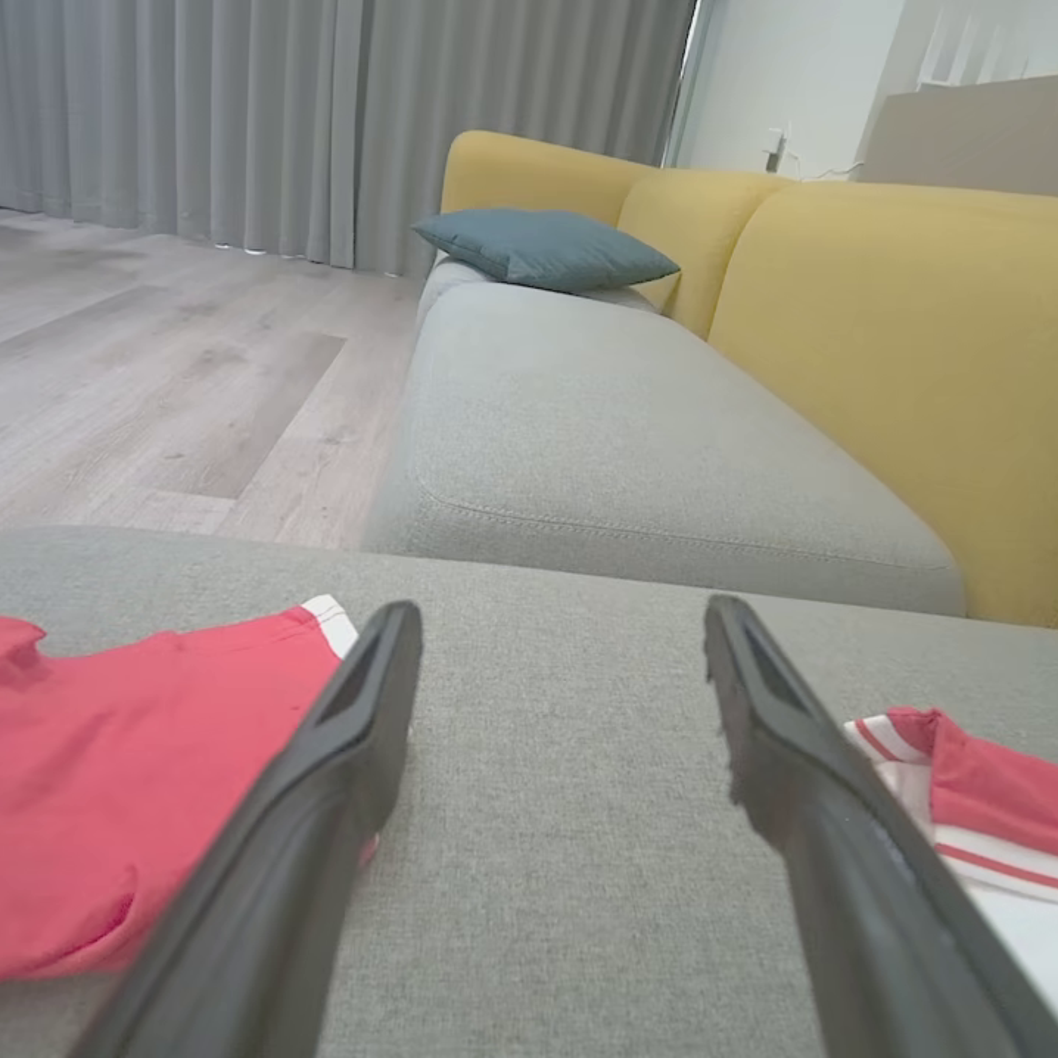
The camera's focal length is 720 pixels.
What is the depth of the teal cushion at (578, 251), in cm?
172.2
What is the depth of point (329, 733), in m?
0.079
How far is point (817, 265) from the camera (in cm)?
115.5
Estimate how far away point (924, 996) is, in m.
0.054
